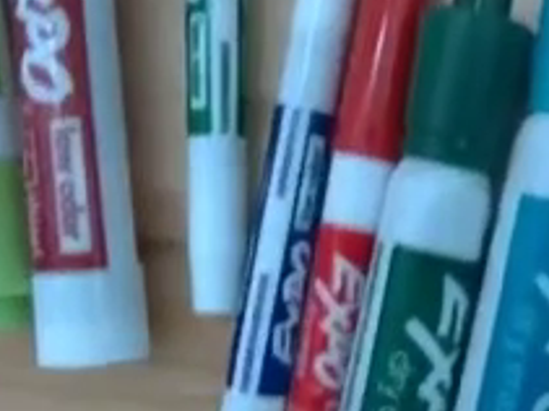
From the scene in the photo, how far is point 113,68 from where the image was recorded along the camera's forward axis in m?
0.155

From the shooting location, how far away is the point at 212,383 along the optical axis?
156 millimetres

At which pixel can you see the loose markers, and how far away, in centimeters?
[362, 225], 13.7 centimeters

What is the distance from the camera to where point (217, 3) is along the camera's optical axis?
5.88 inches

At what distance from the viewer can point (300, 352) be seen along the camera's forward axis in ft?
0.462

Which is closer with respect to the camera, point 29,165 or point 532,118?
point 532,118

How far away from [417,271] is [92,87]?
0.208 ft

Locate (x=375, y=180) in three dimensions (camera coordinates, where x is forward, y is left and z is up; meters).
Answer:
(0.137, -0.017, 0.004)

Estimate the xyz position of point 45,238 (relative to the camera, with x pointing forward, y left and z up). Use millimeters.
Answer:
(151, 37, -6)

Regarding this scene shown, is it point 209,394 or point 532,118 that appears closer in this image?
point 532,118

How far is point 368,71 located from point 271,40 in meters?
0.023

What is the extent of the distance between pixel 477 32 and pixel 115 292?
7.3 cm

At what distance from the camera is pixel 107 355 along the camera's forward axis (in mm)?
148

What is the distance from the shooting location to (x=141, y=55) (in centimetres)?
16.4

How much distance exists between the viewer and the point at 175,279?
15.9 cm

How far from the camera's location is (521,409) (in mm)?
119
